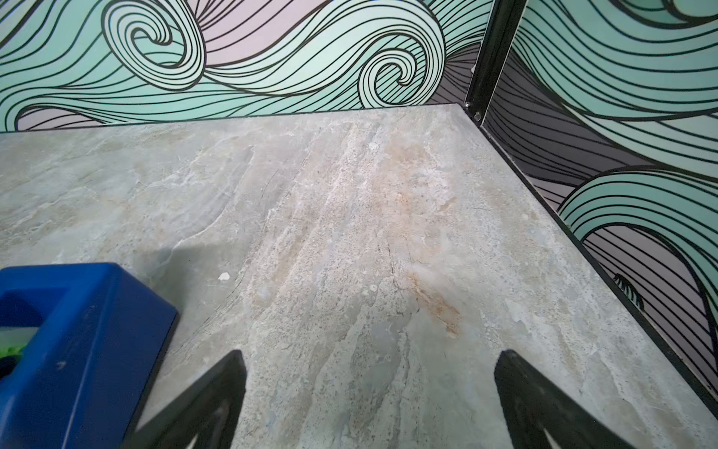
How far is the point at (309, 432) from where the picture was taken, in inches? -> 5.8 inches
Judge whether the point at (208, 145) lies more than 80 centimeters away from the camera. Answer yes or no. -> No
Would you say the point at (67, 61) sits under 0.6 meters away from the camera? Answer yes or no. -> Yes
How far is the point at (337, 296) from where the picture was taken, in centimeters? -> 20.4 centimeters
